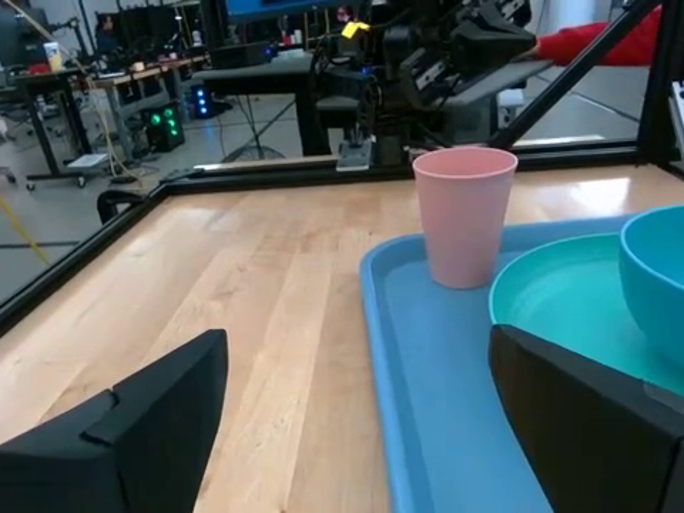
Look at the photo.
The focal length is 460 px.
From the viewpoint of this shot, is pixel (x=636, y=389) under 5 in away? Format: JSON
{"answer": true}
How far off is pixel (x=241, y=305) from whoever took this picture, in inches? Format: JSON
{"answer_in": 16.4}
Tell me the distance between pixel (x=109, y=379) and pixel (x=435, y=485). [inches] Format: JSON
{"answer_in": 9.6}
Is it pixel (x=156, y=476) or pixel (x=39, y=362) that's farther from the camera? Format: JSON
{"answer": "pixel (x=39, y=362)"}
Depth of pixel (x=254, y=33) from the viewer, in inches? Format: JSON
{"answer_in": 47.7}
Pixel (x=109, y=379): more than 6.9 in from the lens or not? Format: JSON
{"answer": true}
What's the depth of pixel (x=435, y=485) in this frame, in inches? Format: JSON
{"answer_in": 9.3}
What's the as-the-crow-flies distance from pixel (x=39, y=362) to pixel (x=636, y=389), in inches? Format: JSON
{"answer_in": 16.3}
